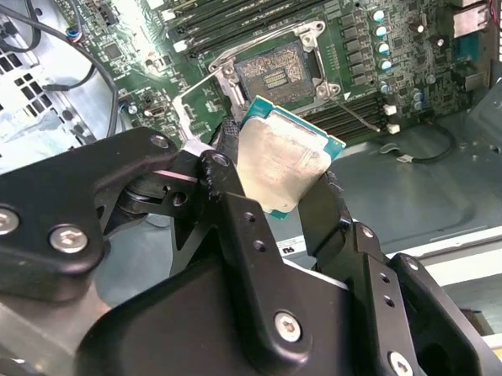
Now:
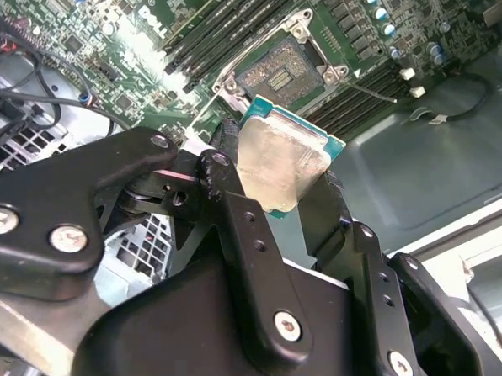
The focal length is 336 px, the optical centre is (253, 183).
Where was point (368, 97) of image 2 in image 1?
[350, 120]
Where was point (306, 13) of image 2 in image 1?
[318, 25]
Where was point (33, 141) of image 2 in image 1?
out of view
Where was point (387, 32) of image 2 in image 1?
[383, 67]
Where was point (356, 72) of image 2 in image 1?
[346, 94]
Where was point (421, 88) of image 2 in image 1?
[397, 126]
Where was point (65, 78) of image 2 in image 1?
[54, 5]
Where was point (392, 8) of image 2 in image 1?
[394, 47]
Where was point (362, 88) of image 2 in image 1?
[349, 110]
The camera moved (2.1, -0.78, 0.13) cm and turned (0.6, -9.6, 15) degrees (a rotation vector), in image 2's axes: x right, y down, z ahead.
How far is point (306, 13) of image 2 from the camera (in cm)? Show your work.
Same point in image 1: (318, 25)
Lens distortion: small
With the camera's turn undone = (318, 25) rotated by (-0.6, 9.6, -15) degrees = (333, 4)
Shift in x = 333 - 306 = 27 px
Pixels from centre = 333 - 253 = 80 px
Depth = (focal length * move right - pixels from centre * move ahead) / shift = (336 * 2.1 - 80 * 0.13) / 27 = (705.6 - 10.4) / 27 = 695.2 / 27 = 25.7 cm
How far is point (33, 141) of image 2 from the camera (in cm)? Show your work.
Same point in image 1: out of view, so can't triangulate
Depth: about 30.2 cm
